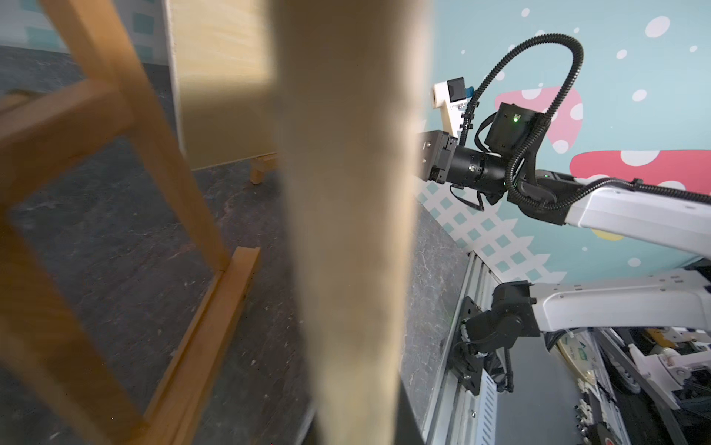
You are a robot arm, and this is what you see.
Input: Is the separation between the spot at <452, 120> and the camera under 60 cm? Return a boolean.
Output: True
Input: Tell me how far into the scene the spot at <483, 287> sits, measured from the camera. (in centimeters)
Output: 62.7
Input: Which of the spot at <377, 359> and the spot at <292, 396> is at the greater distance from the camera?
Output: spot at <292, 396>
Input: If I'm looking through this camera, how far away is the spot at <489, 49>? (in centimeters)
Output: 57.3
Input: Let me know the depth of the spot at <130, 200>. (in centimeters)
Output: 27.3
